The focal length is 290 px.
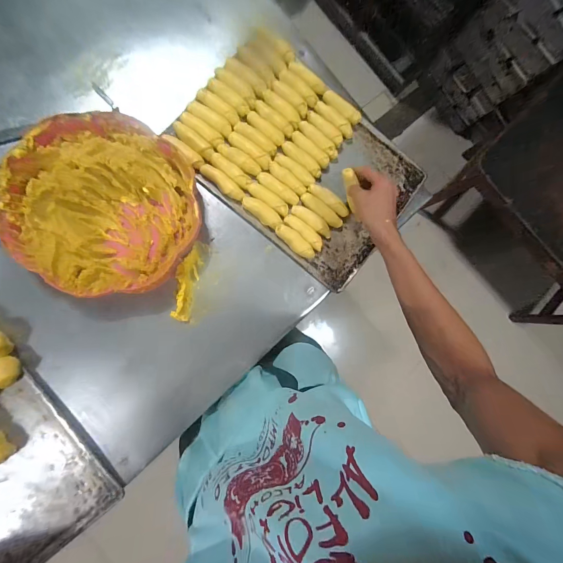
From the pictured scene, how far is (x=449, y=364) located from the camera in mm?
382

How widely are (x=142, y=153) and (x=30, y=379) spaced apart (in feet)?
1.398

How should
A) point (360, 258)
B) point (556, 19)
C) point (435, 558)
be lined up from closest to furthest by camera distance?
1. point (435, 558)
2. point (360, 258)
3. point (556, 19)

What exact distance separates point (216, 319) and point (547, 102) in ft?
5.224

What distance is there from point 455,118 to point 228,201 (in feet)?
5.056

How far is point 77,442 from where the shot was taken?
1.592 feet

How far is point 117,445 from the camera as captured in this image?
1.623 feet

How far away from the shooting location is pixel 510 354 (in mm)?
1492

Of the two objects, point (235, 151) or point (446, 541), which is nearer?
point (446, 541)

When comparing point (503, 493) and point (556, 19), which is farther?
point (556, 19)

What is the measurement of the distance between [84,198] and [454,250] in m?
1.495

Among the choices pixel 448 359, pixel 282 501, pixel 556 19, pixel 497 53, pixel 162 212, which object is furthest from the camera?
pixel 497 53

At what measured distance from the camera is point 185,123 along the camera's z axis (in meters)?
0.533

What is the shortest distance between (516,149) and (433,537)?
1761 mm

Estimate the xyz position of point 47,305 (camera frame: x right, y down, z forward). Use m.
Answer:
(-0.395, 0.040, 0.484)

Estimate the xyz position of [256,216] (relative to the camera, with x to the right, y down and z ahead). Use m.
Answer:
(-0.047, -0.125, 0.549)

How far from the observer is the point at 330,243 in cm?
57.8

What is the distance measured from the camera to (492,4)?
117.9 cm

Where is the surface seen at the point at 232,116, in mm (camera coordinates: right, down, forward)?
(-92, -312, 541)

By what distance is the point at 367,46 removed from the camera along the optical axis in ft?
4.851

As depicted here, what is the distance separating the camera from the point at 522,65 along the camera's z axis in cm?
120.0

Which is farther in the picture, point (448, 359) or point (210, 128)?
point (210, 128)

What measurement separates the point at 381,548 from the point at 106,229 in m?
0.559
